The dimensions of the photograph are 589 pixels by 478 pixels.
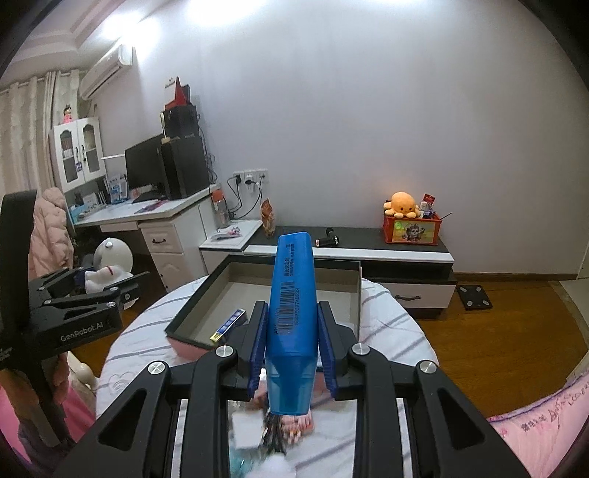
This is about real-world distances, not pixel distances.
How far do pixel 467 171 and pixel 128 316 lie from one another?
2.64m

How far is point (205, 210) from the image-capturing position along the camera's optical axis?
137.6 centimetres

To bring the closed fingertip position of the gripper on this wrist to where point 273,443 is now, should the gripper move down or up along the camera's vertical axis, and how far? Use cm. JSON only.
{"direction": "down", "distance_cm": 16.4}

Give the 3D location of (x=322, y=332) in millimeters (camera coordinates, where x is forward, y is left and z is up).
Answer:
(93, -14, -35)

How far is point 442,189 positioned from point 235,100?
143.7 cm

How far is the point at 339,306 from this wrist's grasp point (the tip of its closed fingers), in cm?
28.5

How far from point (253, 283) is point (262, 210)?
933 millimetres

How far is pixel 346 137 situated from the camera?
1.18 meters

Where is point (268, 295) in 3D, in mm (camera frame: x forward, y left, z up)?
(440, 44, -85)

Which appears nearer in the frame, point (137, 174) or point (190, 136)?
point (190, 136)

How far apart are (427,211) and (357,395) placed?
1403mm

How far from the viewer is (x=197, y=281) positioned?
0.51 metres

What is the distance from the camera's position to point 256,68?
3.464ft

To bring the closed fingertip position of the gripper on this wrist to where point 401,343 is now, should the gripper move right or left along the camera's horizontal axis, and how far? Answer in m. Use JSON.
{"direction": "right", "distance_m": 0.171}

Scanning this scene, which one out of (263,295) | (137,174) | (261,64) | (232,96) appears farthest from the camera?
(137,174)

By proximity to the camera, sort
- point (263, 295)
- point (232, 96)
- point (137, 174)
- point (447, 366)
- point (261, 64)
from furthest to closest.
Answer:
1. point (137, 174)
2. point (232, 96)
3. point (261, 64)
4. point (447, 366)
5. point (263, 295)

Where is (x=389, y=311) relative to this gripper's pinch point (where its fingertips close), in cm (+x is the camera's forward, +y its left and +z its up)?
(23.4, -17.3, -6.9)

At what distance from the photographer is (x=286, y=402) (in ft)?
0.29

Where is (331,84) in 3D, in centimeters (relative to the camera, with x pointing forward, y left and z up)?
(103.0, -23.6, 96.9)

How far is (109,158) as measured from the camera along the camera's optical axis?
1635 mm

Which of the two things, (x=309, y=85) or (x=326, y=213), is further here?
(x=326, y=213)

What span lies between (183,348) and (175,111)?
1332 millimetres

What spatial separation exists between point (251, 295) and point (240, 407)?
23.8 cm

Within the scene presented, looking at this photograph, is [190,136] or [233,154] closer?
[190,136]

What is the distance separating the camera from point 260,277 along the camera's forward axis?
0.49m

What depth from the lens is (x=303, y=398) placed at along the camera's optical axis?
0.09 meters

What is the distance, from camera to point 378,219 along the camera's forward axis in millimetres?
1377
